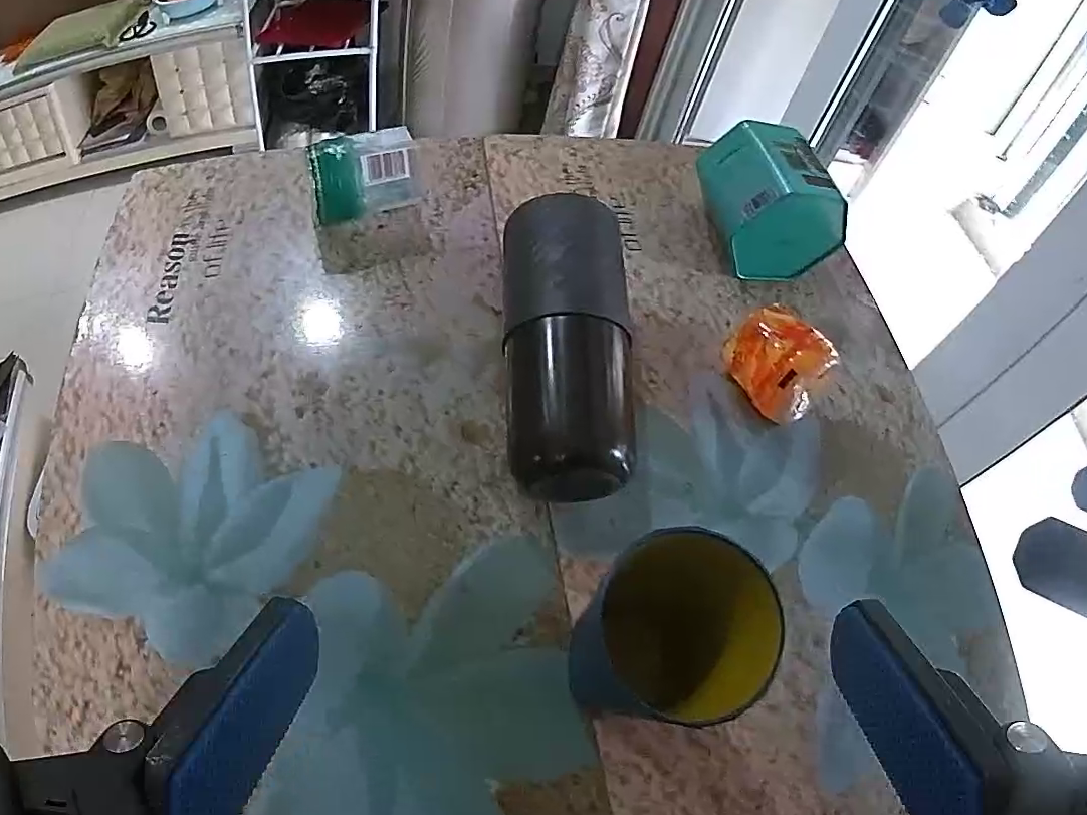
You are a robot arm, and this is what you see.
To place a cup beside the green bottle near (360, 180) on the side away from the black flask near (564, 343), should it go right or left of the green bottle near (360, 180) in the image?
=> left
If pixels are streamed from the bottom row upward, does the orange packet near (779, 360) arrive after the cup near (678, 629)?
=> yes
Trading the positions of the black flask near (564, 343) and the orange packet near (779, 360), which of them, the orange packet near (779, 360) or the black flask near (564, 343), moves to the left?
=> the orange packet
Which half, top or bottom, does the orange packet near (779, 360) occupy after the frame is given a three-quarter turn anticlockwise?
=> bottom
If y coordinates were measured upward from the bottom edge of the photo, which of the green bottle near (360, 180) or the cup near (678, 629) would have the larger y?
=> the green bottle
